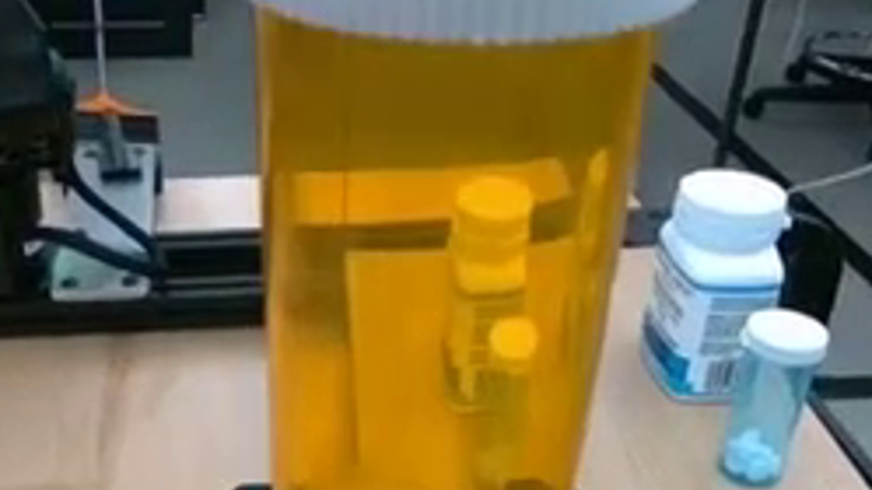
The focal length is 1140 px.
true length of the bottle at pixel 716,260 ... 8.9 cm
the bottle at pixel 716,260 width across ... 4.6 cm
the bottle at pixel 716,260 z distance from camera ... 42.5 cm
